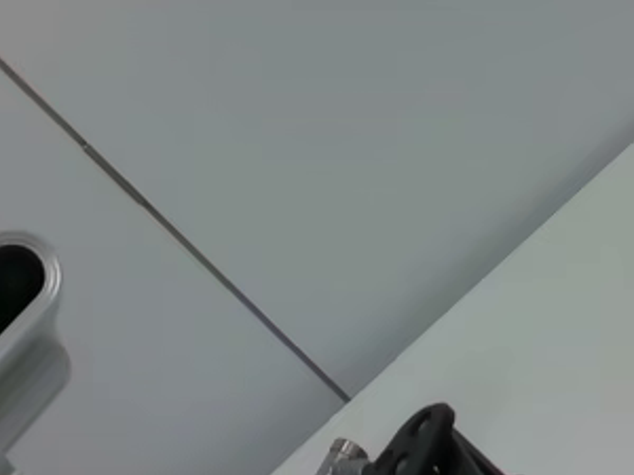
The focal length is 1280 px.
**Is the surface at 108,197 less than 17 in away from where the picture was taken?**
nope

**Along the viewing direction, how far away is the surface at 373,49? Tell me briefly.**
It's 28.2 in away.

**Let me know the depth of the surface at 516,248. Tell me briefly.**
The camera is 29.1 in from the surface at 516,248.

**Of the surface at 616,419 and the surface at 294,153, which one is farther from the camera? Tell me briefly.**
The surface at 294,153, it's more distant.

**Estimate depth: the surface at 480,309. Tell me briefly.**
Roughly 28.3 in.

**Using depth, how far is the surface at 108,197 from the surface at 271,330? Tell me briefly.**
That's roughly 4.9 in.

